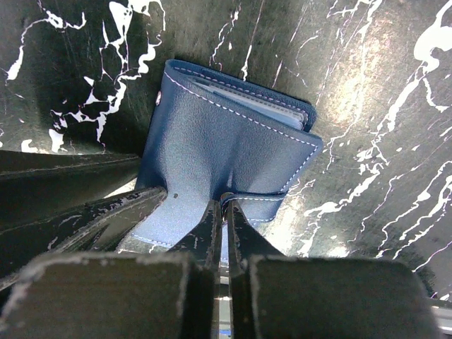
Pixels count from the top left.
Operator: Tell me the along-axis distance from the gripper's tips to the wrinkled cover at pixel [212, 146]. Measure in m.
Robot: 0.009 m along the approach axis.
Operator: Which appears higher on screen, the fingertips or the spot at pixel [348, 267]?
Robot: The fingertips are higher in the photo.
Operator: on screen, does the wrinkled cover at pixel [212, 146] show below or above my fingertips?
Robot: In the picture, the wrinkled cover at pixel [212, 146] is above the fingertips.
